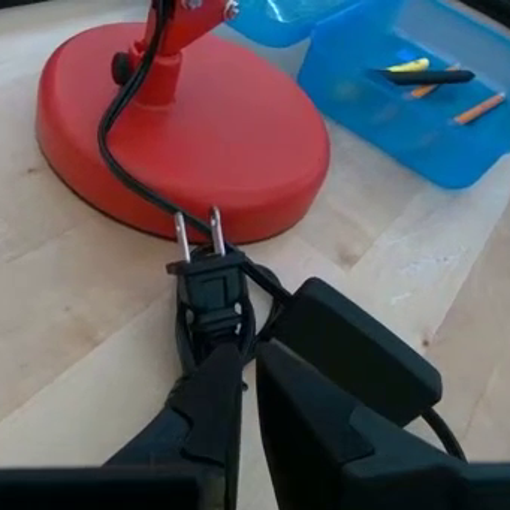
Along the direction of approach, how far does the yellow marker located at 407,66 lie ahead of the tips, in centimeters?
29.4 centimeters
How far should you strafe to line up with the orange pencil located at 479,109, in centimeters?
20.1 centimeters to the right
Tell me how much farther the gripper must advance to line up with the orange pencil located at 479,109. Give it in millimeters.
287 millimeters
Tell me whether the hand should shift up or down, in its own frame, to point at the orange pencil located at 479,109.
up
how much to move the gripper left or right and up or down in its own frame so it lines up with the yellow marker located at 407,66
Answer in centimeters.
14.5 centimeters to the right, 7.8 centimeters up
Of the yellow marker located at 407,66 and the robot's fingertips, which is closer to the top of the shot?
the yellow marker located at 407,66
